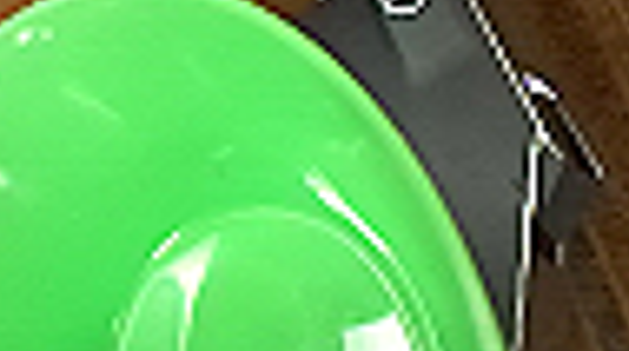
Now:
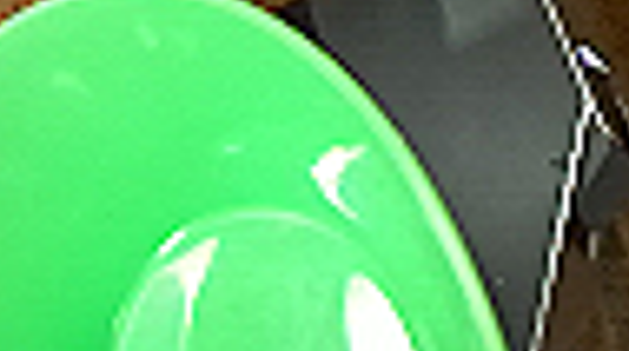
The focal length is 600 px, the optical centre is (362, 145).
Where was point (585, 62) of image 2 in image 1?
[532, 90]
